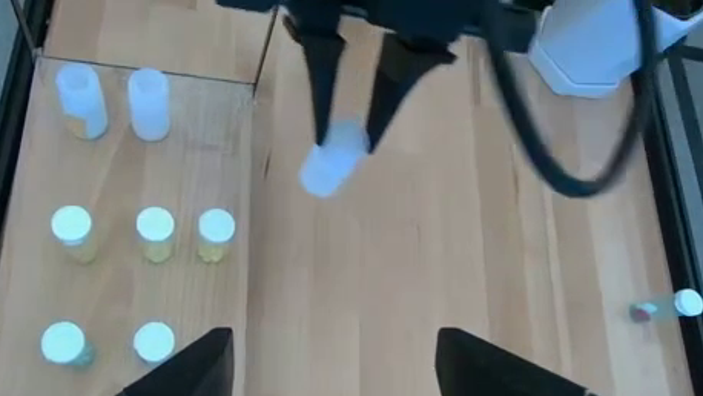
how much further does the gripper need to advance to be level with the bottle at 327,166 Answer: 24.7 cm.
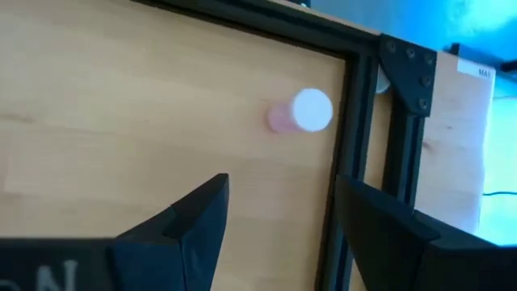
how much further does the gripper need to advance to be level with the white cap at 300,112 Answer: 6.4 cm.
